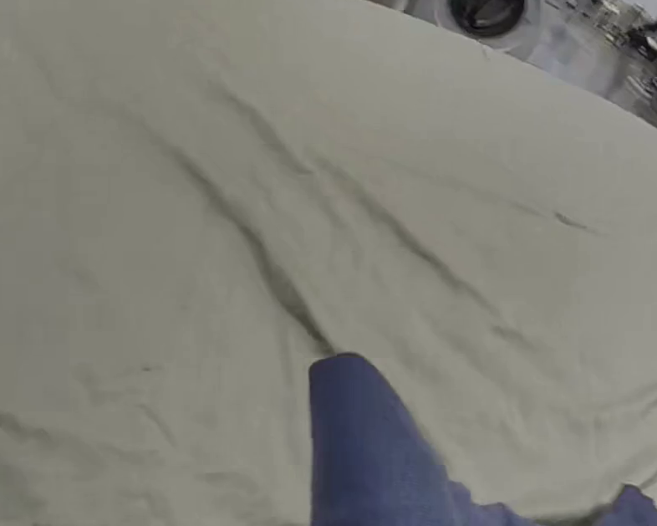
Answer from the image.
(1) Now find how far the spot at pixel [523, 168] is from the spot at pixel [282, 45].
[A] 35 cm
[B] 65 cm
[C] 121 cm
[D] 19 cm
Solution: [A]
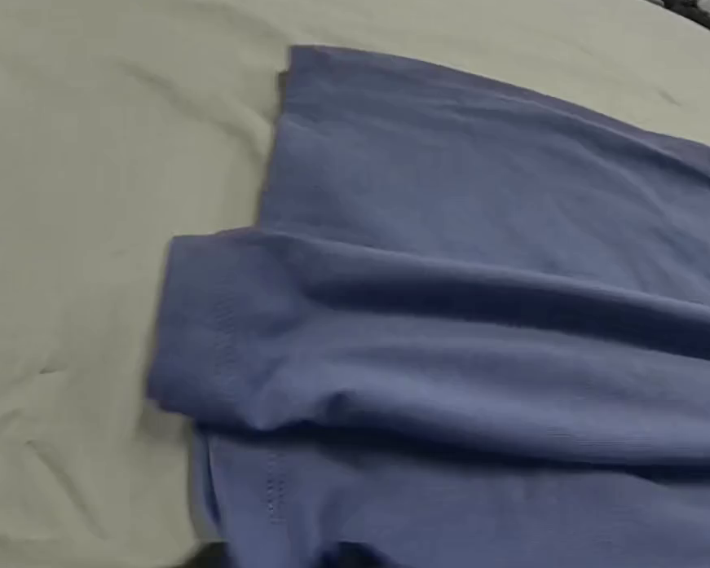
(2) Now find how far the spot at pixel [134, 39] is from the spot at pixel [84, 292].
[A] 23 cm
[B] 50 cm
Solution: [A]
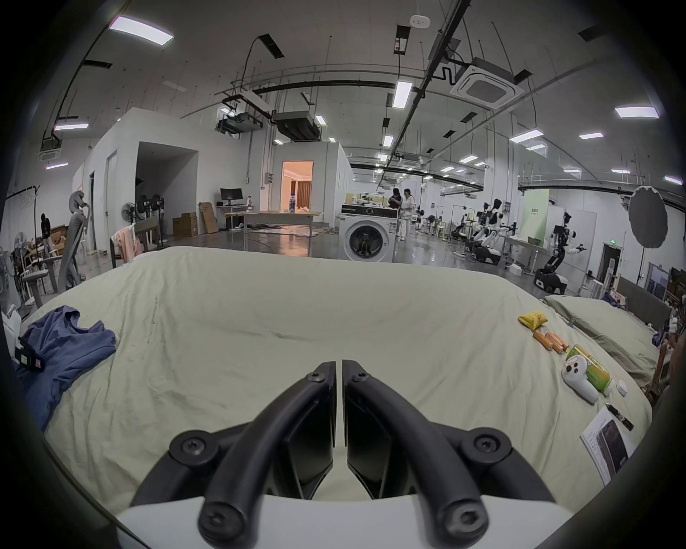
(3) Now find how far the spot at pixel [472, 289] is from the spot at pixel [331, 253].
[A] 65 cm
[B] 295 cm
[C] 30 cm
[D] 138 cm
Solution: [B]
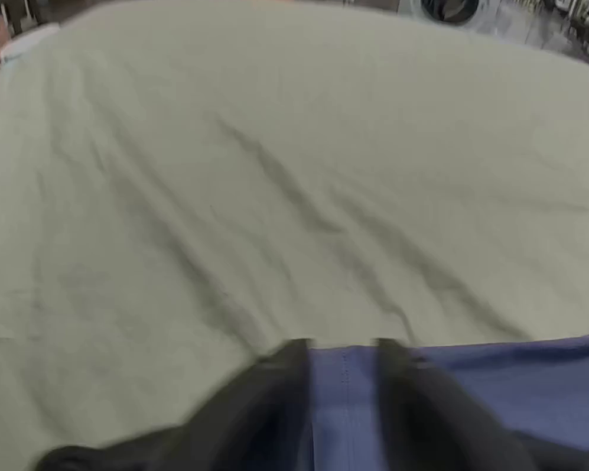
(4) Now find how far the spot at pixel [94, 321] is from the spot at pixel [569, 389].
[A] 37 cm
[B] 12 cm
[C] 17 cm
[D] 25 cm
Solution: [D]
